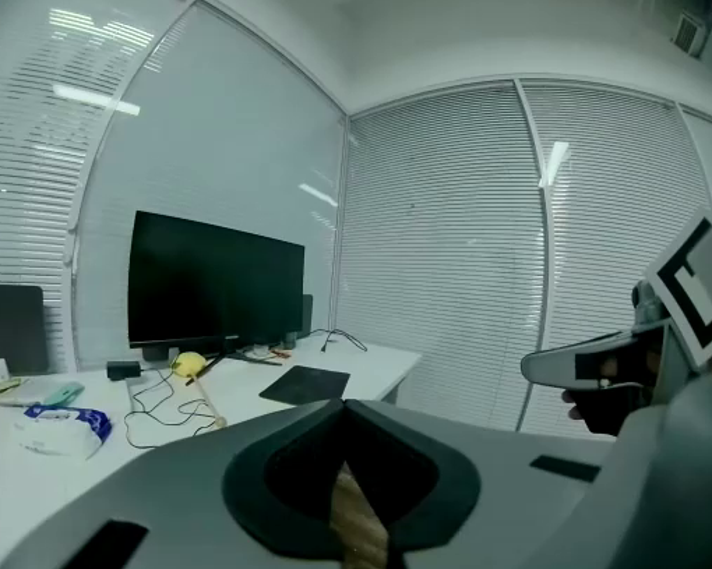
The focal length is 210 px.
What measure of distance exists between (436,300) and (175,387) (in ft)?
3.626

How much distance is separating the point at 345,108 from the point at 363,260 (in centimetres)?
118.4

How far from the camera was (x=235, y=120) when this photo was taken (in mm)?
701

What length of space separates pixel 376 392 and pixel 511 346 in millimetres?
743

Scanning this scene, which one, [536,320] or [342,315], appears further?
[342,315]

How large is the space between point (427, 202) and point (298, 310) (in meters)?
0.881

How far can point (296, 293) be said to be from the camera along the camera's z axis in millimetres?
825

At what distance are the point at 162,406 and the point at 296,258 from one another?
26.07 inches

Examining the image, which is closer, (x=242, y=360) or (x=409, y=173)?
(x=242, y=360)

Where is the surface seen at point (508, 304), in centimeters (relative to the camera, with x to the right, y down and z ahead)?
(72.5, 8.6, 87.8)

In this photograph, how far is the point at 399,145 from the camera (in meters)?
1.189

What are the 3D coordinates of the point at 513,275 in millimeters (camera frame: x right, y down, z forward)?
(746, -52, 878)

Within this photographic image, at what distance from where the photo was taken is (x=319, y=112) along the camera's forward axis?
1134 mm

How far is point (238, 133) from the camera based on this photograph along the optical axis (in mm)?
724

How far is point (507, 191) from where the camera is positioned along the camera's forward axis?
35.33 inches

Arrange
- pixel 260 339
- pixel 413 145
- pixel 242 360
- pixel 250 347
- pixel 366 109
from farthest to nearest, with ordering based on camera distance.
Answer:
pixel 366 109, pixel 413 145, pixel 260 339, pixel 250 347, pixel 242 360

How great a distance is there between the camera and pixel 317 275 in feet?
3.977

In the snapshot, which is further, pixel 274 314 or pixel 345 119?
pixel 345 119

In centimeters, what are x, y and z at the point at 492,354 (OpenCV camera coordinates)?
(66.4, 33.2, 89.2)

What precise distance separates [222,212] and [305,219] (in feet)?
1.524

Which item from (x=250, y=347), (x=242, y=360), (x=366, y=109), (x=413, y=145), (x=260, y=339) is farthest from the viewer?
(x=366, y=109)

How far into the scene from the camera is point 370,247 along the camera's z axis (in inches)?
49.05

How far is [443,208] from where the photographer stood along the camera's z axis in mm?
1053
